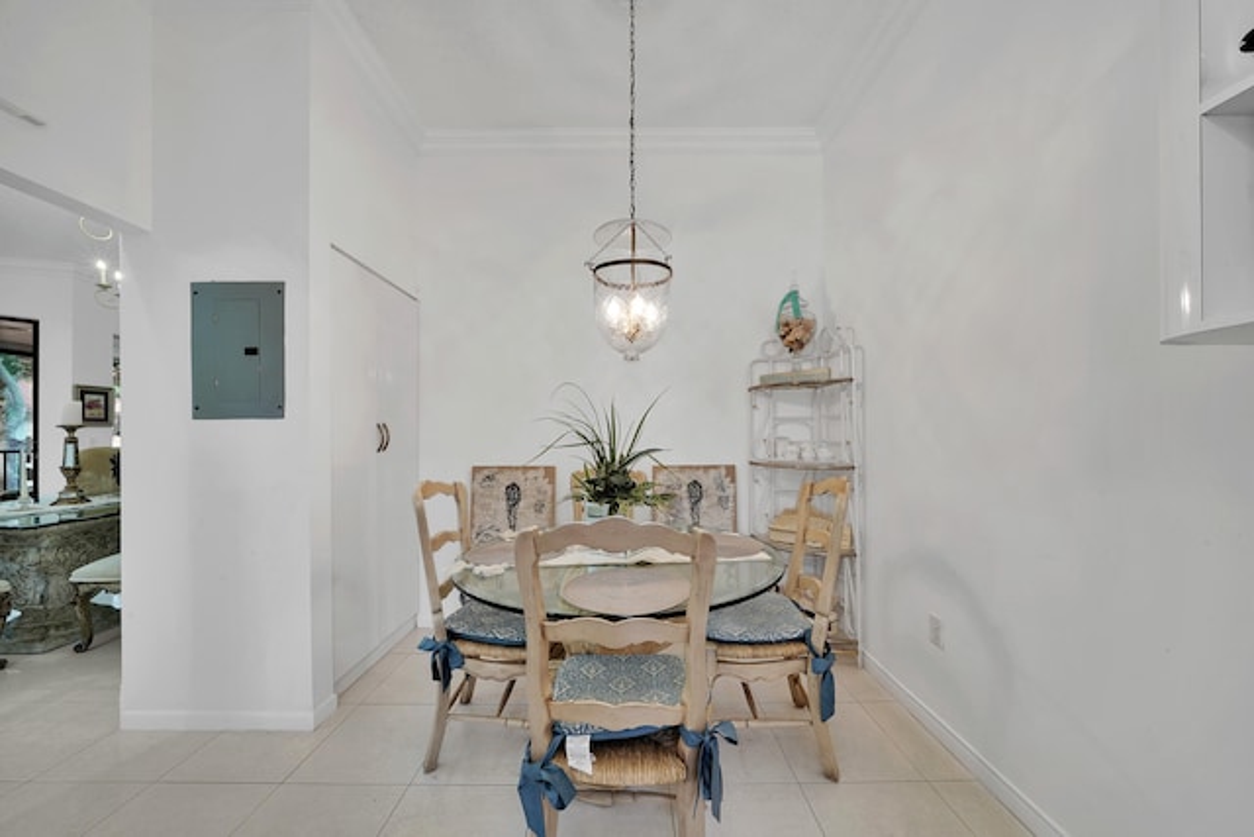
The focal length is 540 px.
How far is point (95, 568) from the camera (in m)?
2.961
